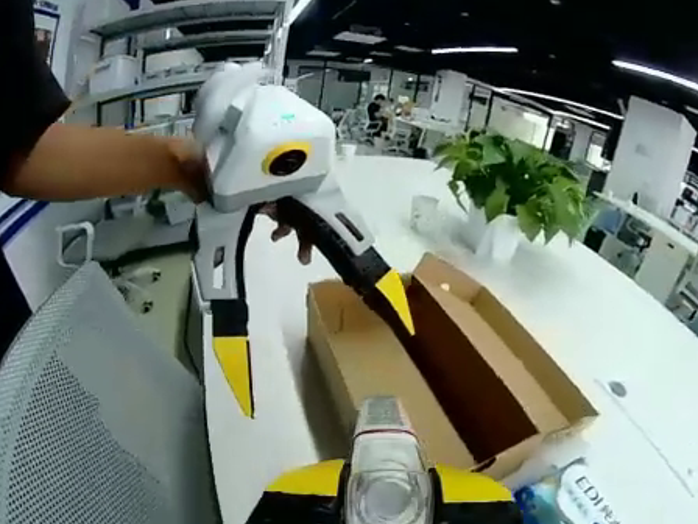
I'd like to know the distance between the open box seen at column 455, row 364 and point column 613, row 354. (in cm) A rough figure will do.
~39 centimetres

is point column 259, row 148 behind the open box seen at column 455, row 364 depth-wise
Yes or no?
no

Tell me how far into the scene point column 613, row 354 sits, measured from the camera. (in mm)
~464 millimetres

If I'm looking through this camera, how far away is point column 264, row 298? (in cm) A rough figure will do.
~54 centimetres

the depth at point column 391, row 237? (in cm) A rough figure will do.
~79 centimetres

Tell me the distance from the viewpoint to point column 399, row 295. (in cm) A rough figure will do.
~23 centimetres

